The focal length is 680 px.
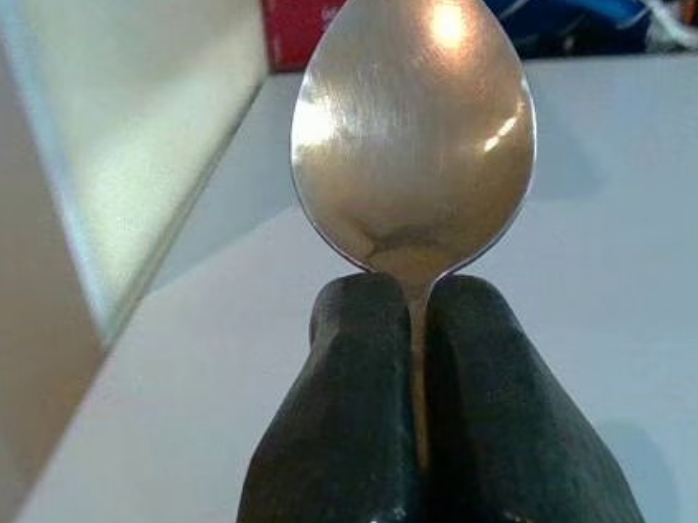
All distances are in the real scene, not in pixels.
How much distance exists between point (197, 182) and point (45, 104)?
22.5 cm

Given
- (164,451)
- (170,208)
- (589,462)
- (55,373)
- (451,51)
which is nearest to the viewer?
(589,462)

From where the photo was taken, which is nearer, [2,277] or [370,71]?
[370,71]

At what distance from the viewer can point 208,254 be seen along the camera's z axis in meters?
0.434

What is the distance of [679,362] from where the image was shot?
0.315 metres

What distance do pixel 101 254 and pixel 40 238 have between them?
0.140 feet

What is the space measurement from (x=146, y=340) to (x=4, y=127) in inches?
5.03

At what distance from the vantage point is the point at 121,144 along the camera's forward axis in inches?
15.62

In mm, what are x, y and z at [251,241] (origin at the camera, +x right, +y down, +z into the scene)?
(-64, -13, 443)

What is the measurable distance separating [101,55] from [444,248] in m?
0.319

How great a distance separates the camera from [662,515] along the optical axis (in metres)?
0.247

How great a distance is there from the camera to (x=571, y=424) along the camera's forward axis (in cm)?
6.7

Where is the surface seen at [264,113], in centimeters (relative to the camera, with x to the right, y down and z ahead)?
(-8.6, -15.0, 67.8)

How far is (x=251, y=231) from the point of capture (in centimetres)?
45.7

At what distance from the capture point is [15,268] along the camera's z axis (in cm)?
33.4

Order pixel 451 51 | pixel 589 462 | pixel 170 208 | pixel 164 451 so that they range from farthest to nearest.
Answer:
pixel 170 208 > pixel 164 451 > pixel 451 51 > pixel 589 462

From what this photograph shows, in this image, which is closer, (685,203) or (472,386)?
(472,386)

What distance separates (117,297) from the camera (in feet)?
1.251

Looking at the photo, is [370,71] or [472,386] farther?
[370,71]

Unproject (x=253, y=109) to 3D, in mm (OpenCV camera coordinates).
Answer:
(-99, -156, 689)

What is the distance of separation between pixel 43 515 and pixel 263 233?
229mm

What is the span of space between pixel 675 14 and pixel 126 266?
0.809 m

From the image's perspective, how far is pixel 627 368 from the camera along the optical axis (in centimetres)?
31.5
